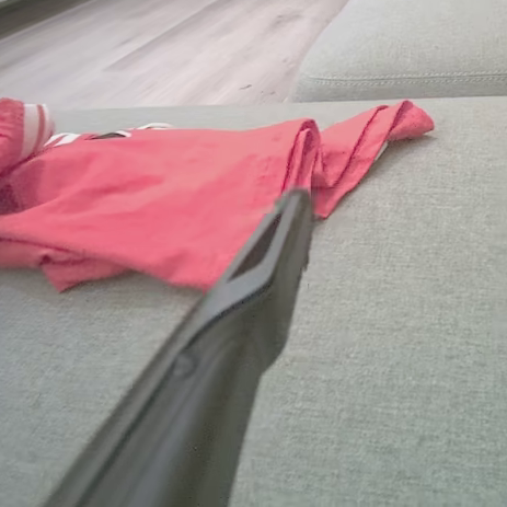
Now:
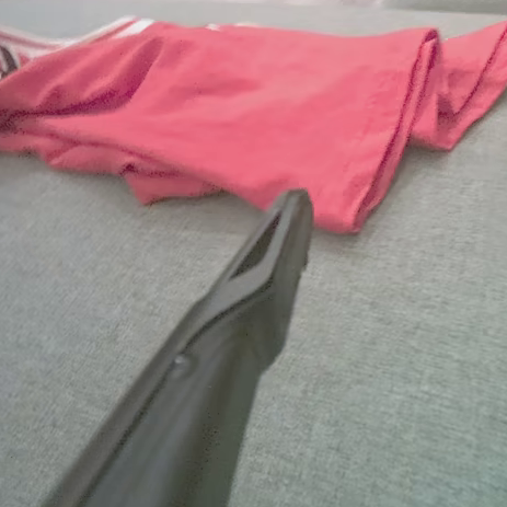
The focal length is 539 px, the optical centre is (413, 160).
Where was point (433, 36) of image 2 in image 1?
[308, 126]
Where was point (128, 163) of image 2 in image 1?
[44, 255]
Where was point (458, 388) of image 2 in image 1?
[325, 401]
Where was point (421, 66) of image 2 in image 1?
[297, 151]
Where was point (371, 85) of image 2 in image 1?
[257, 171]
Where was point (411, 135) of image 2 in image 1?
hidden
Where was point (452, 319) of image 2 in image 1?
[322, 349]
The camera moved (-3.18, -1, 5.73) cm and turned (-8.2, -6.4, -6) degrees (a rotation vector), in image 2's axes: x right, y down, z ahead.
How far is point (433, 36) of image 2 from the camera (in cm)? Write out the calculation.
Same point in image 1: (308, 126)
Lens distortion: small
Corrected for the turn = (308, 126) rotated by (8.2, 6.4, 6) degrees = (376, 41)
Shift in x = 376 - 433 = -57 px
Pixels from centre = 376 - 413 = -37 px
Depth = (focal length * move right - pixels from centre * move ahead) / shift = (539 * (-3.18) - (-37) * 5.73) / (-57) = (-1714.02 - (-212.01)) / (-57) = -1502.01 / (-57) = 26.4 cm
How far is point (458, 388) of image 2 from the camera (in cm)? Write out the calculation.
Same point in image 1: (325, 401)
Lens distortion: small
Corrected for the turn = (325, 401) rotated by (8.2, 6.4, 6) degrees = (370, 304)
Shift in x = 370 - 458 = -88 px
Pixels from centre = 370 - 413 = -43 px
Depth = (focal length * move right - pixels from centre * move ahead) / shift = (539 * (-3.18) - (-43) * 5.73) / (-88) = (-1714.02 - (-246.39)) / (-88) = -1467.63 / (-88) = 16.7 cm
